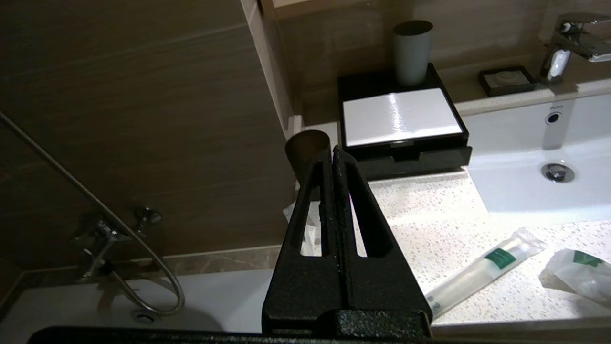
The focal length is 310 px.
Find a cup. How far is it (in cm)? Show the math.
Location: (410, 31)
Endpoints: (412, 20), (412, 85)
Apparent span = 85 - 20 = 65 px
True span ≈ 12.5 cm
Depth = focal length * true span / apparent span = 310 * 12.5 / 65 = 59.6 cm
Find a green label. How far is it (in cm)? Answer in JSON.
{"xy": [499, 256], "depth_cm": 41.4}
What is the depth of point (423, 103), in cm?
59.4
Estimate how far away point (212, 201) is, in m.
0.697
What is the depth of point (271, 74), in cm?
52.9
